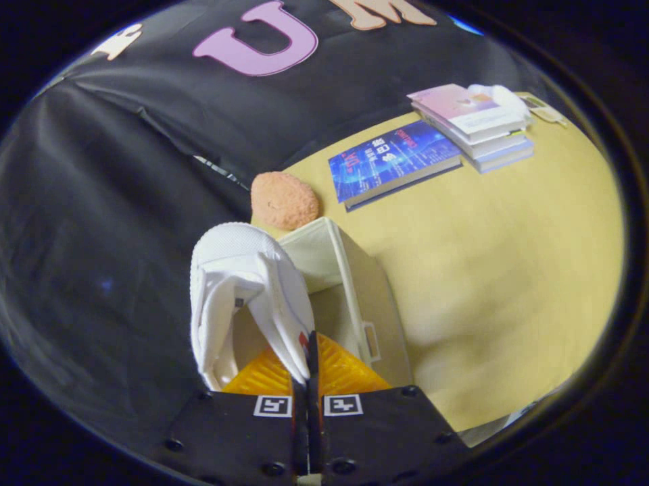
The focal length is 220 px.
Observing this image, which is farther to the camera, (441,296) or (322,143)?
(322,143)

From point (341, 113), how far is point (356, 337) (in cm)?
75.3

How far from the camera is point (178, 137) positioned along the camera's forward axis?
22.76 inches

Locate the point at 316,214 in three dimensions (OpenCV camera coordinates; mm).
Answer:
(-17, -69, 461)

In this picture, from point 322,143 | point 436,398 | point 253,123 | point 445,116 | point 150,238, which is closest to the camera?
point 436,398

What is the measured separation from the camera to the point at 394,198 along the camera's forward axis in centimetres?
40.4

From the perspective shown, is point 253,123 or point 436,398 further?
point 253,123

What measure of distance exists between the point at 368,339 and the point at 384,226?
0.893 ft

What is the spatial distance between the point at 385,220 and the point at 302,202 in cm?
17.0

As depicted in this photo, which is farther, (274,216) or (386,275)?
(274,216)

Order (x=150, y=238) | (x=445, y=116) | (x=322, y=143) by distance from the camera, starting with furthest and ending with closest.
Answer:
(x=322, y=143) > (x=150, y=238) > (x=445, y=116)

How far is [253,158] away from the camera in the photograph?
2.436ft

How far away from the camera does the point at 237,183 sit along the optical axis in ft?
2.704

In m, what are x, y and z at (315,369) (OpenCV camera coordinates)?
(-0.003, 0.073, 0.094)

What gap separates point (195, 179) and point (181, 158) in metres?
0.114

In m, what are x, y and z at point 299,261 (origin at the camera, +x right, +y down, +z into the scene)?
(-0.033, 0.028, 0.285)

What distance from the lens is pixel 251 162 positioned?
29.84 inches

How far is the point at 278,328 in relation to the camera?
98 millimetres

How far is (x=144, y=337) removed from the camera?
37.4cm

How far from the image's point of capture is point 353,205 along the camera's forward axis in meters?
0.448

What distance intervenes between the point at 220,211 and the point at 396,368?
2.491ft

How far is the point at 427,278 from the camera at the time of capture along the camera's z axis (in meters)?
0.300

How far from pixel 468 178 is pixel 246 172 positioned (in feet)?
2.480
